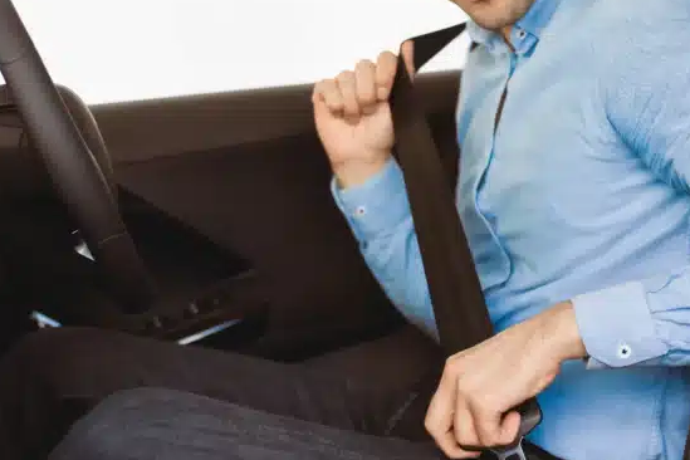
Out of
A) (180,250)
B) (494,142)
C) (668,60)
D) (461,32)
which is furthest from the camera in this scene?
(180,250)

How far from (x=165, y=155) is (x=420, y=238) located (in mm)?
680

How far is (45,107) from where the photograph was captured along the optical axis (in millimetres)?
1142

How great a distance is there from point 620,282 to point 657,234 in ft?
0.18

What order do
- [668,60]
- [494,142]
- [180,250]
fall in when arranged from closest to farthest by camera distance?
[668,60] → [494,142] → [180,250]

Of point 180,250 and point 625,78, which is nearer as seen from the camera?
point 625,78

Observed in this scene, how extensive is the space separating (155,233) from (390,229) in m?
0.48

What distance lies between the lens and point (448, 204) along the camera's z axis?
1217 millimetres

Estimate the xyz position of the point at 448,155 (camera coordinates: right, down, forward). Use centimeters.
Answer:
(13, -9, 163)

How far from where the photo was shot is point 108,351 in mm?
1283

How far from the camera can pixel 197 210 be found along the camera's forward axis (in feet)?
5.83

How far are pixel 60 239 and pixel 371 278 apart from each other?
1.45ft

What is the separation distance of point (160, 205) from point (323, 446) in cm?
76

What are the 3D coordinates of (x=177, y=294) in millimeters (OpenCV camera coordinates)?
(-207, 80, 1640)

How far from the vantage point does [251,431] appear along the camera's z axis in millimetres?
1065

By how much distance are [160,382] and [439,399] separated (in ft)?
1.09

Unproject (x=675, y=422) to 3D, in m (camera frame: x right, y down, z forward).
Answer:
(0.28, 0.16, 1.11)

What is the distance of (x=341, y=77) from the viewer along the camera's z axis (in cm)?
128

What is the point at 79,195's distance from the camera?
45.9 inches

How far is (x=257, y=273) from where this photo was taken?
1.75 meters

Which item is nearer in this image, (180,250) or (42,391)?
(42,391)

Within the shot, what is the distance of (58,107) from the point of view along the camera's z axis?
1149 millimetres

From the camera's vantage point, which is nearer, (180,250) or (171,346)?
(171,346)
